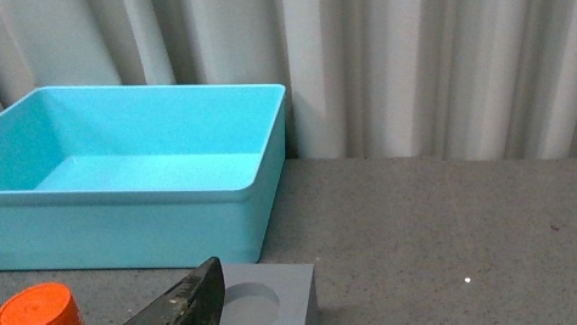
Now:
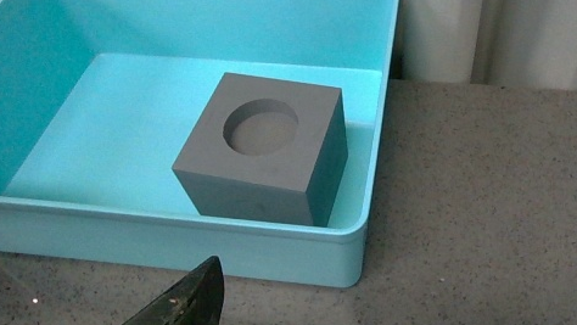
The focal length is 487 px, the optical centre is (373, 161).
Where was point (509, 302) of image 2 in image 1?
[364, 264]
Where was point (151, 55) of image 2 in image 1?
[110, 156]
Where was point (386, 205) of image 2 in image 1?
[280, 222]
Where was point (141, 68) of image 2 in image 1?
[102, 164]
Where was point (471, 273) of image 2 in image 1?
[339, 251]
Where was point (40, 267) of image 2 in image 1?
[13, 279]
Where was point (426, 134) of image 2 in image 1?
[311, 184]
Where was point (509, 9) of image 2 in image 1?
[363, 106]
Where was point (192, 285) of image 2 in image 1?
on the gripper
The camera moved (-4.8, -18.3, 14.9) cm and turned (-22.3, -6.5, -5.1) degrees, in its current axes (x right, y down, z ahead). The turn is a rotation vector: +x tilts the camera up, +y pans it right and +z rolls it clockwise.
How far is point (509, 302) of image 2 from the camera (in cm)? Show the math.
Same point in image 1: (364, 264)
Lens distortion: small
Without the rotation = (364, 264) rotated by (22.3, 6.5, 5.1) degrees = (419, 73)
Shift in y = 73 - 302 = -229 px
Pixels from centre = 73 - 161 = -88 px
Depth = (focal length * move down - pixels from centre * move ahead) / shift = (487 * (-18.3) - (-88) * 14.9) / (-229) = (-8912.1 - (-1311.2)) / (-229) = -7600.9 / (-229) = 33.2 cm
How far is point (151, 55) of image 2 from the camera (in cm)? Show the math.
Same point in image 1: (110, 156)
Lens distortion: small
Without the rotation = (110, 156) rotated by (22.3, 6.5, 5.1) degrees = (168, -62)
Shift in y = -62 - 55 = -117 px
Pixels from centre = -62 - 161 = -223 px
Depth = (focal length * move down - pixels from centre * move ahead) / shift = (487 * (-18.3) - (-223) * 14.9) / (-117) = (-8912.1 - (-3322.7)) / (-117) = -5589.4 / (-117) = 47.8 cm
